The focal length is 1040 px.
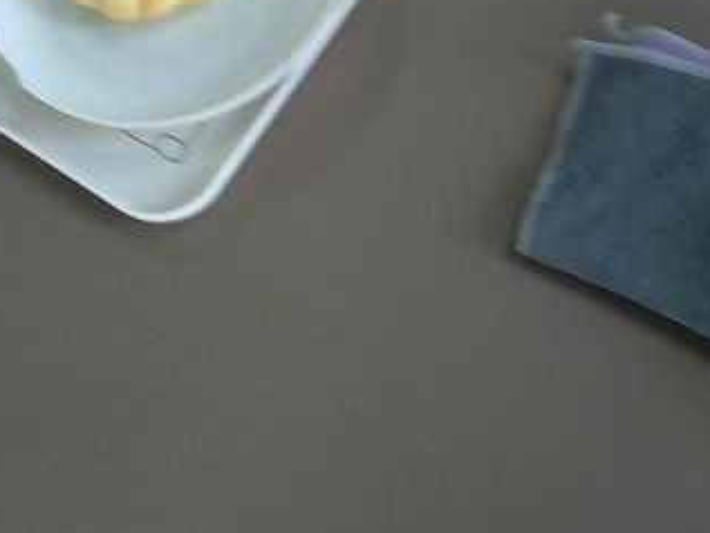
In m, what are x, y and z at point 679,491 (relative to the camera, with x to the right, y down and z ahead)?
(0.135, 0.094, 0.437)

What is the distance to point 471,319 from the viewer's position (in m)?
0.47

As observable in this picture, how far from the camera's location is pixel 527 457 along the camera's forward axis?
448 mm

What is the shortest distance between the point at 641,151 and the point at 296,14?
0.18 m

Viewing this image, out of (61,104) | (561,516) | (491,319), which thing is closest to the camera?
(561,516)

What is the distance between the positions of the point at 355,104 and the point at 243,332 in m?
0.13

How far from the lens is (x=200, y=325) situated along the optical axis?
484 mm

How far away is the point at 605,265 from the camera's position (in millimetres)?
465

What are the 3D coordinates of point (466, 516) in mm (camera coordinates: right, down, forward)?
(48, 106, 444)

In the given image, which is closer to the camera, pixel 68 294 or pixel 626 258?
pixel 626 258

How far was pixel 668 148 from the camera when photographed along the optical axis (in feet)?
1.57

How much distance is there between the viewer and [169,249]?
19.61 inches

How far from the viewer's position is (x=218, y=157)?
0.51 metres

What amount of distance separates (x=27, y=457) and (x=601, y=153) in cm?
29.9

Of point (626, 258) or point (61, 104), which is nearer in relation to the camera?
point (626, 258)

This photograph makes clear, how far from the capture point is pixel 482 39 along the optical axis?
0.51 m

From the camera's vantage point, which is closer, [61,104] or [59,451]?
[59,451]

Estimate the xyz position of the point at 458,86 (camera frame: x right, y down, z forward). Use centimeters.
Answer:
(5.0, -8.8, 50.7)

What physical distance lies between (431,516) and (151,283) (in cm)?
17.0

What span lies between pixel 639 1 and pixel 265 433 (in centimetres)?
27.5

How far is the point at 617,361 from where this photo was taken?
457 millimetres

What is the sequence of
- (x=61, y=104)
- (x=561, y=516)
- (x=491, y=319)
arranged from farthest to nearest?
(x=61, y=104) > (x=491, y=319) > (x=561, y=516)

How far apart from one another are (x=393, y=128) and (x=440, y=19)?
0.210ft
